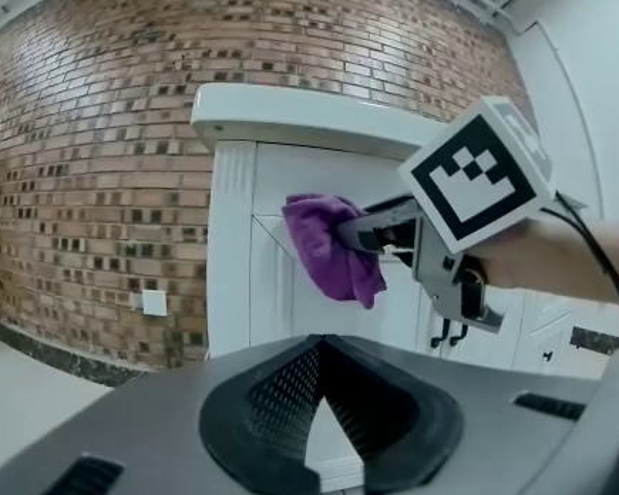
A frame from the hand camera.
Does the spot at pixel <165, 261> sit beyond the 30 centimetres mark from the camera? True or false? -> true
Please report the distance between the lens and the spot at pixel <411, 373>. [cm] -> 6.8
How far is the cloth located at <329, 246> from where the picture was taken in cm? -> 21.7
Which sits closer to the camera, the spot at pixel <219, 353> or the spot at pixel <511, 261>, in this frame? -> spot at pixel <511, 261>
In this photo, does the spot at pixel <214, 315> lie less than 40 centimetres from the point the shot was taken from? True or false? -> true
